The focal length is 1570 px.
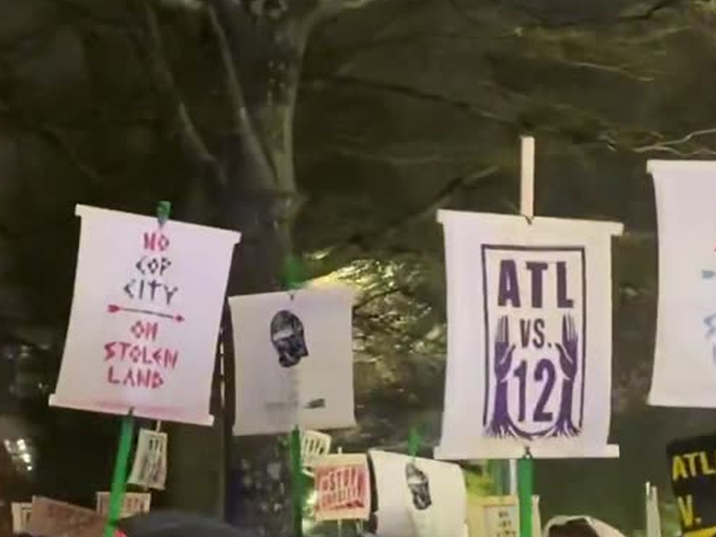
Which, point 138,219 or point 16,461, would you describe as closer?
point 138,219

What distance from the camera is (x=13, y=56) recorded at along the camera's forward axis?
798 cm

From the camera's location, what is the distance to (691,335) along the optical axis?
14.5 feet

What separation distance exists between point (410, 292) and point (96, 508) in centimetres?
188

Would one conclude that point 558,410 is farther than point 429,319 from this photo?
No

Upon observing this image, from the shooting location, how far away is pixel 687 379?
4440 millimetres

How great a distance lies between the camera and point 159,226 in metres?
4.97

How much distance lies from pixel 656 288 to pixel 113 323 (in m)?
1.69

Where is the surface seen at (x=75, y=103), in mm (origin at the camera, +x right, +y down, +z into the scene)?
(-1433, -835, 8000)

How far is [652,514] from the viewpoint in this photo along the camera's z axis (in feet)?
20.2

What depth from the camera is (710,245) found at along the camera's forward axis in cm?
445

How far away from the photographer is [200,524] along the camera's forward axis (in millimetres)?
3559

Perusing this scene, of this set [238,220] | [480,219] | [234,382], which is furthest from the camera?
[238,220]

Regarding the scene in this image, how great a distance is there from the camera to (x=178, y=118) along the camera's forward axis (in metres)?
7.55

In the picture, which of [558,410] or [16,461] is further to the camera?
[16,461]

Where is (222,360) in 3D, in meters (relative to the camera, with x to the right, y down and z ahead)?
(-0.51, 0.35, 5.93)

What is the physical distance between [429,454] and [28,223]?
95.9 inches

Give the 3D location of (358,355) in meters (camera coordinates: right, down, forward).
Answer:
(0.00, 0.39, 7.00)

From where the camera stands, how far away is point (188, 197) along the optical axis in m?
7.18

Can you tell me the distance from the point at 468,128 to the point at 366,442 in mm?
1663

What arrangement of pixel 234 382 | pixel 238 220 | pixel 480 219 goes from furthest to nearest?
1. pixel 238 220
2. pixel 234 382
3. pixel 480 219

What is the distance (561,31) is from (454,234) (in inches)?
125

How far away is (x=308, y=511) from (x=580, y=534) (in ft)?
12.2
